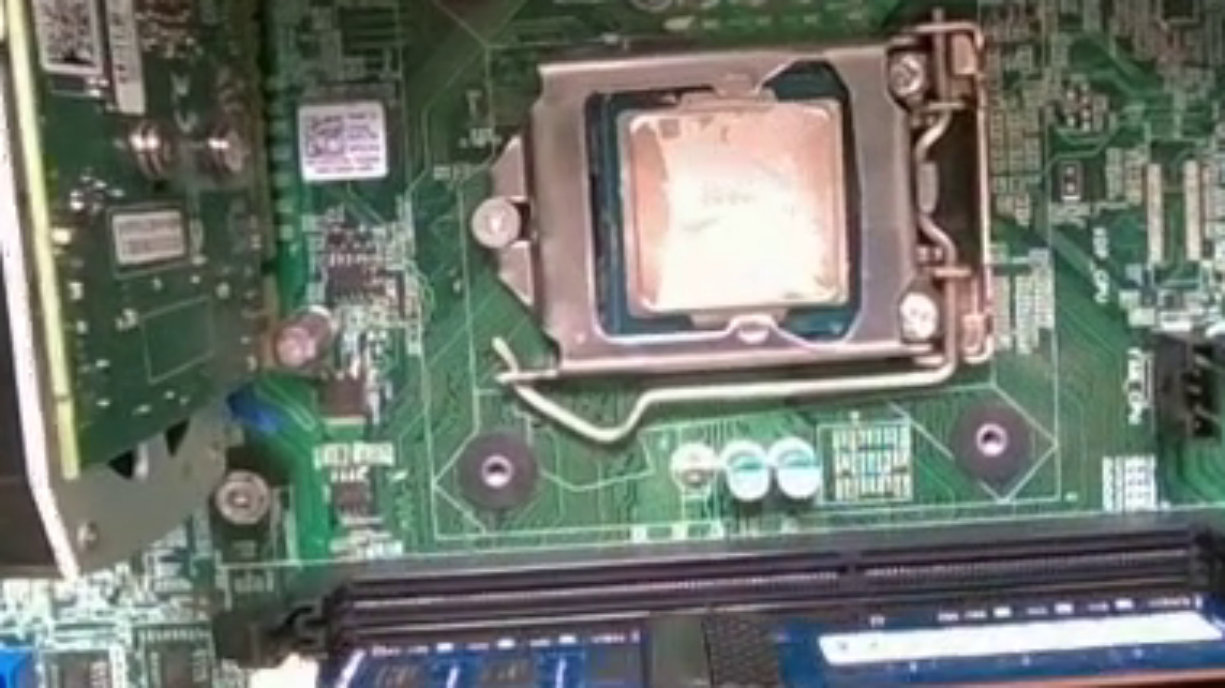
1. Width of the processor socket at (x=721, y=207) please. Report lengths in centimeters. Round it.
Somewhere near 5 centimeters.
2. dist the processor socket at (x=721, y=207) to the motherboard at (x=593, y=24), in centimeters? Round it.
Just about 3 centimeters.
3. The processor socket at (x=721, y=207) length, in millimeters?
close to 75 millimeters
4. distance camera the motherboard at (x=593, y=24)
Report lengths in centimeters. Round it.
I'd say 19 centimeters.
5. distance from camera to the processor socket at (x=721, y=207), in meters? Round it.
0.19 meters, roughly.
